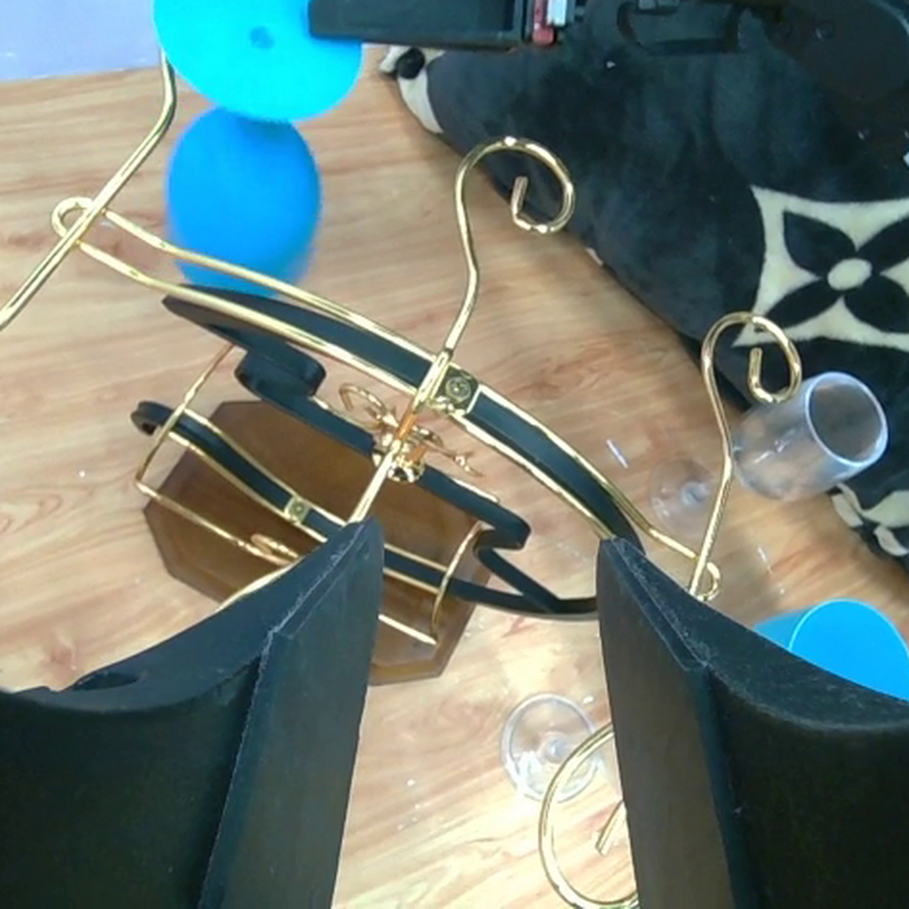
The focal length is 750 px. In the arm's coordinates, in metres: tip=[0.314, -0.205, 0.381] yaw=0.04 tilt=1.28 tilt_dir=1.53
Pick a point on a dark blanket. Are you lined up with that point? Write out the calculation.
Dark blanket: pixel (731, 196)
Spot straight below the gripper: (330, 695)
Gap right in the image ~ 0.205 m
Gap up in the image ~ 0.300 m
Image right, in the arm's axes = (cos(yaw), sin(yaw)) = (cos(0.04), sin(0.04)) = (0.999, 0.040)
Image up, in the arm's axes = (-sin(yaw), cos(yaw)) = (-0.040, 0.999)
Move = gap right * image right + gap up * image up = 0.205 * (0.999, 0.040) + 0.300 * (-0.040, 0.999) = (0.193, 0.308) m
Goal = tip + move = (0.314, -0.205) + (0.193, 0.308) = (0.507, 0.103) m
Length of the move = sqrt(0.193**2 + 0.308**2) = 0.363 m
Lined up (within 0.02 m)? 0.363 >= 0.02, so no
